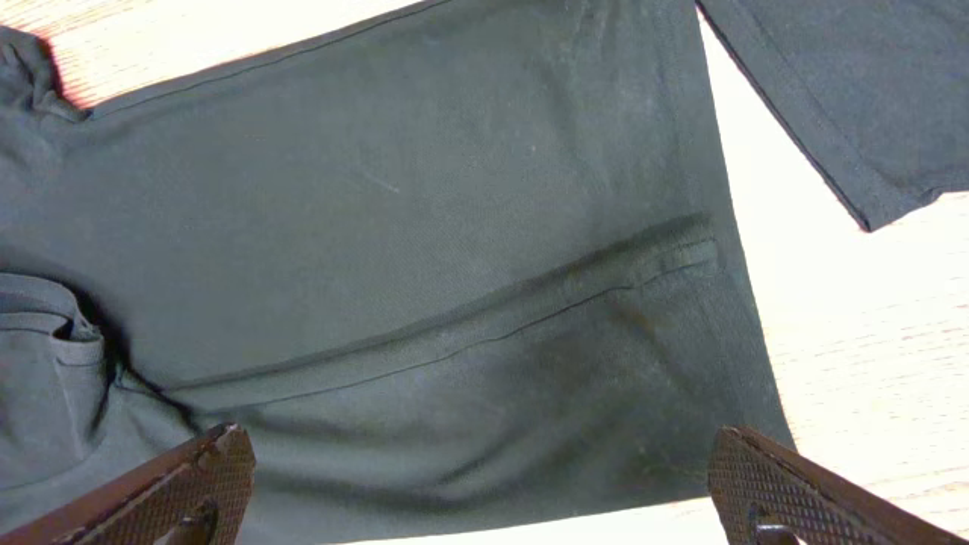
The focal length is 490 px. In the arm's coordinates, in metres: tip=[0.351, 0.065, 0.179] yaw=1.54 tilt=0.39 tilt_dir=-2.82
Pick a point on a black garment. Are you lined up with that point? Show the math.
Black garment: at (388, 227)
Going straight down, the gripper lands at: (528, 310)
Error right in the image ≈ -0.083 m
Error up in the image ≈ 0.046 m
Image right, in the arm's axes = (cos(yaw), sin(yaw)) = (cos(1.54), sin(1.54)) = (0.031, 1.000)
Image up, in the arm's axes = (-sin(yaw), cos(yaw)) = (-1.000, 0.031)
Move = error right · image right + error up · image up = -0.083 · (0.031, 1.000) + 0.046 · (-1.000, 0.031) = (-0.049, -0.082) m
Goal = tip + move = (0.351, 0.065) + (-0.049, -0.082) = (0.302, -0.017) m
Length of the move = √((-0.049)² + (-0.082)²) = 0.096 m
Lined up (within 0.02 m)? 0.096 ≥ 0.02, so no
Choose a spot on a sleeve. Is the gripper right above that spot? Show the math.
Sleeve: at (853, 65)
Going straight down, the gripper lands at: (528, 310)
Error right in the image ≈ 0.161 m
Error up in the image ≈ 0.128 m
Image right, in the arm's axes = (cos(yaw), sin(yaw)) = (cos(1.54), sin(1.54)) = (0.031, 1.000)
Image up, in the arm's axes = (-sin(yaw), cos(yaw)) = (-1.000, 0.031)
Move = error right · image right + error up · image up = 0.161 · (0.031, 1.000) + 0.128 · (-1.000, 0.031) = (-0.123, 0.165) m
Goal = tip + move = (0.351, 0.065) + (-0.123, 0.165) = (0.228, 0.230) m
Length of the move = √((-0.123)² + 0.165²) = 0.206 m
Lined up (within 0.02 m)? 0.206 ≥ 0.02, so no
